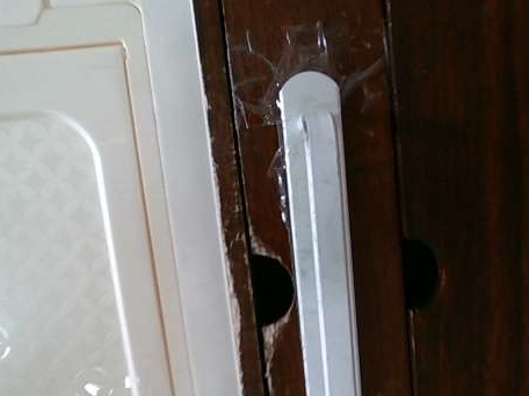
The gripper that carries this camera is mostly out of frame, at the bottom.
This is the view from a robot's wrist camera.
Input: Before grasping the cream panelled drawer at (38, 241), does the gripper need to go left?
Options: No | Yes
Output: Yes
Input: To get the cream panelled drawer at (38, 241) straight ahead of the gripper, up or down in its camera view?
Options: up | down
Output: up
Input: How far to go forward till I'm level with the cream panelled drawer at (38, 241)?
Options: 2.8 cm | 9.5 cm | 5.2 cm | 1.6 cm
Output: 9.5 cm
